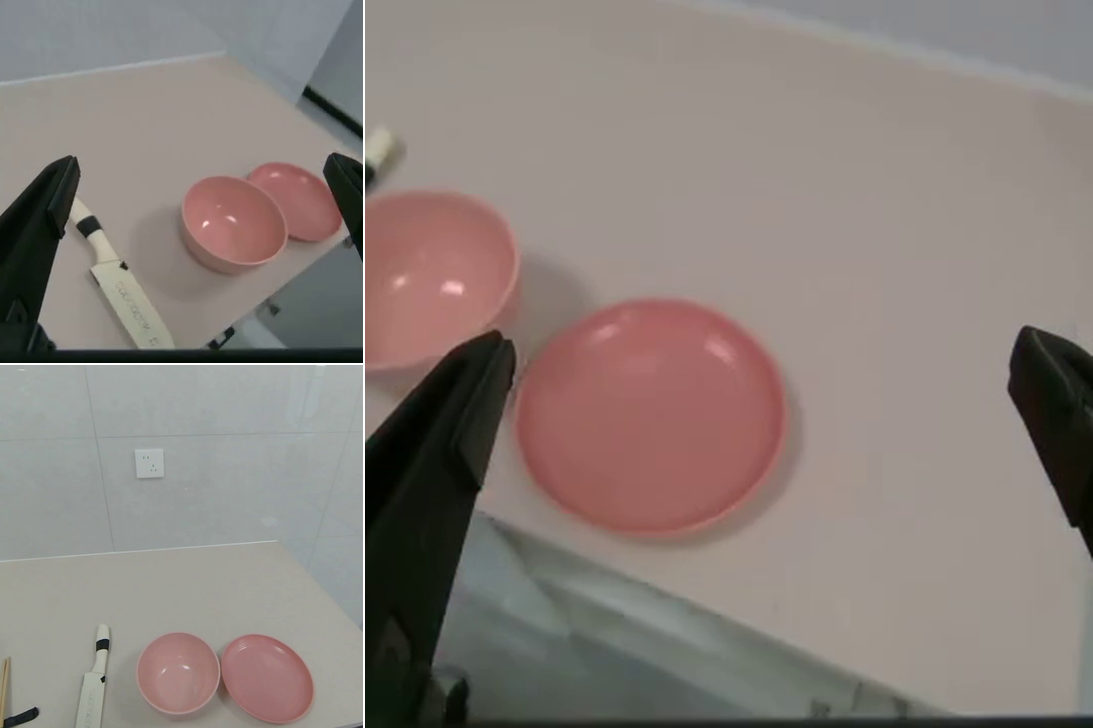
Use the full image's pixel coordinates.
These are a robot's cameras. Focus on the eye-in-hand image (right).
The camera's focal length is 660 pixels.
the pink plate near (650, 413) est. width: 17 cm
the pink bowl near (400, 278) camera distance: 47 cm
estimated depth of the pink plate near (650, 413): 44 cm
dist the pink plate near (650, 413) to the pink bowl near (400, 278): 21 cm
